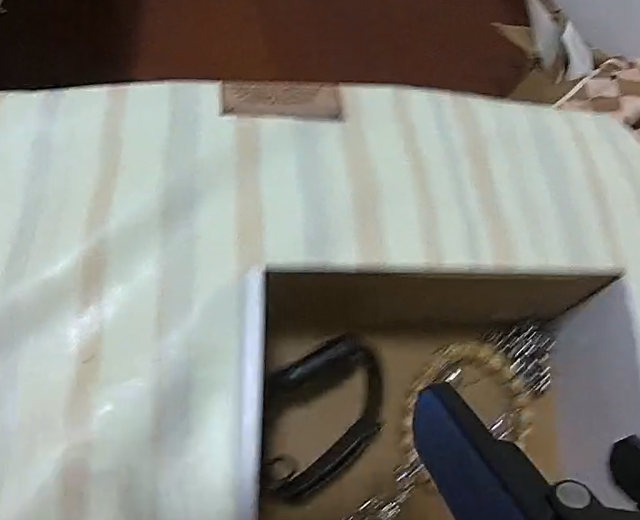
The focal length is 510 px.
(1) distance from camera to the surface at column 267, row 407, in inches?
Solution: 8.9 inches
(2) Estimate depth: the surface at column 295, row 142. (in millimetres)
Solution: 290 millimetres
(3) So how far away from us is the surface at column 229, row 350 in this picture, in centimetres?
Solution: 23.4 centimetres
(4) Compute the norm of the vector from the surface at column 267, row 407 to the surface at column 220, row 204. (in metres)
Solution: 0.108 metres
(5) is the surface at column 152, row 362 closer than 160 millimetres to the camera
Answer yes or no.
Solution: no
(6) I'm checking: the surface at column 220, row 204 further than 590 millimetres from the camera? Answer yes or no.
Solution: no
